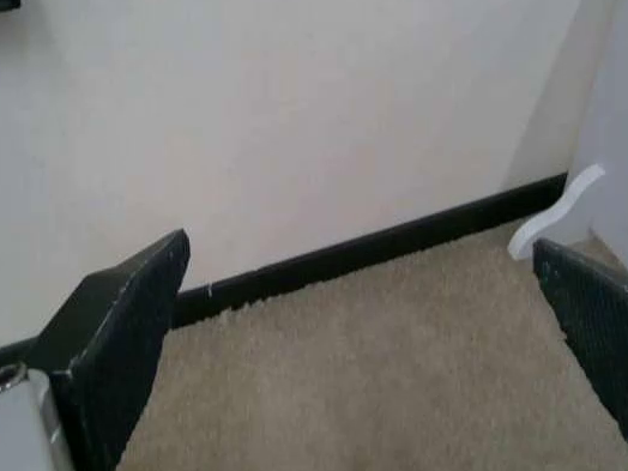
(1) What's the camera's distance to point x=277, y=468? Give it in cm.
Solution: Maybe 51.4 cm.
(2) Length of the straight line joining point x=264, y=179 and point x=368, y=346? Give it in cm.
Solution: I get 25.2 cm.
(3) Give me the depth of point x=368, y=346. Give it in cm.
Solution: I'd estimate 61.0 cm.
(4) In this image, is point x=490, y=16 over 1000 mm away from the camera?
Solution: no
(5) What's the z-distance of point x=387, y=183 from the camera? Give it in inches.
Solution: It's 25.2 in away.
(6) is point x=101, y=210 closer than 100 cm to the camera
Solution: yes
